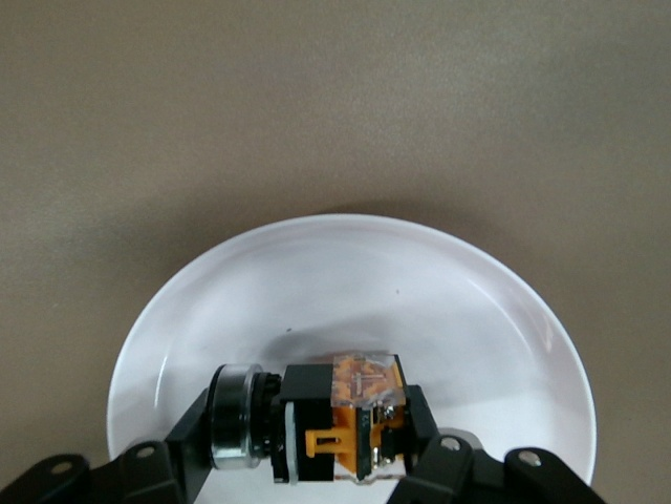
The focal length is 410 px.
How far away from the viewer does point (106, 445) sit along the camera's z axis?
7.03 inches

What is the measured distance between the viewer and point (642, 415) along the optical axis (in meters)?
0.16

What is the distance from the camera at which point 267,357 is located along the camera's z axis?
6.43 inches

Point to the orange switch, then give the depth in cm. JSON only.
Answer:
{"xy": [330, 415], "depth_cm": 12.6}

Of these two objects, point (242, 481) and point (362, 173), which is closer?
point (362, 173)

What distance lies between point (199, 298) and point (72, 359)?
69 mm

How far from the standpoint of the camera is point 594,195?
0.15m

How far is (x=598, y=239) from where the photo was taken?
14.9 centimetres

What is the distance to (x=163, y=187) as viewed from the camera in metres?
0.15

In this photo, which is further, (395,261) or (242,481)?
(242,481)

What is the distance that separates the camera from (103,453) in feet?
0.59

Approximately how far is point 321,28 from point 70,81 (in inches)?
3.70

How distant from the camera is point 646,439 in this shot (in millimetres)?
165

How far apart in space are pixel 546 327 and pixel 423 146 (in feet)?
0.26

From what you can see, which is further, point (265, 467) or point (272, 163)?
point (265, 467)

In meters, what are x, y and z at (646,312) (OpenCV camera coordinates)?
(0.119, 0.023, 0.154)

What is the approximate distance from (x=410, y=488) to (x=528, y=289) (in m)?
0.08

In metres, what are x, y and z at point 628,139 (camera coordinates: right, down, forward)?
(0.102, -0.040, 0.142)
